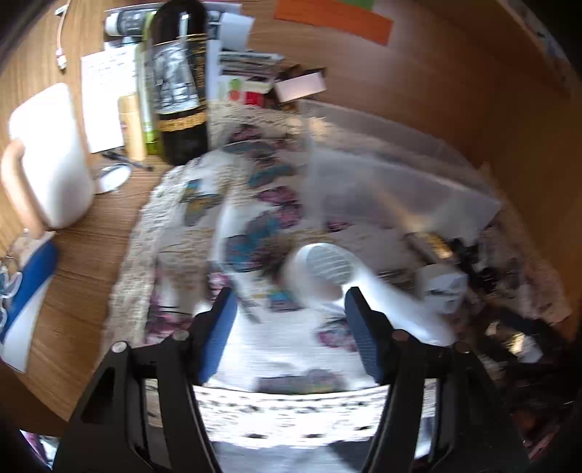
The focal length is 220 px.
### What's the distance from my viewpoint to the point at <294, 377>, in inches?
4.4 inches or so.

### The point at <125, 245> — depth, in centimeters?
Depth: 15.9 centimeters.

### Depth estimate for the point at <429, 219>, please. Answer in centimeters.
Roughly 21.0 centimeters from the viewpoint.

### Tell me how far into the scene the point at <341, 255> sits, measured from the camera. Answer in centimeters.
I'd estimate 13.9 centimeters.

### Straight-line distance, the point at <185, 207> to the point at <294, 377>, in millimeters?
Estimated: 168 millimeters.

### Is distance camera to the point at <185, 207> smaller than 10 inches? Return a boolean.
True

